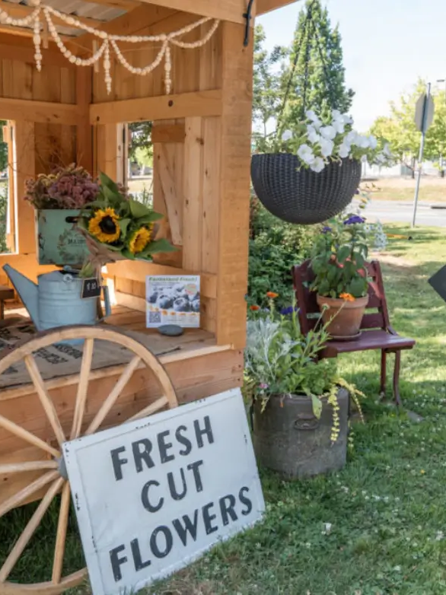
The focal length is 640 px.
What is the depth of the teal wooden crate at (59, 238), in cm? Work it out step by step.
Edges: (62, 209), (62, 266)
Physical size ~ 27.1 cm
Size in pixels = 266 - 209 = 57 px
Depth = focal length * physical size / size in pixels = 640 * 27.1 / 57 = 304.3 cm
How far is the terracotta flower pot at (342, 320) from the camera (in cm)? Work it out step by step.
Edges: (316, 298), (369, 298)
Physical size ~ 33.2 cm
Size in pixels = 369 - 316 = 53 px
Depth = focal length * physical size / size in pixels = 640 * 33.2 / 53 = 400.9 cm
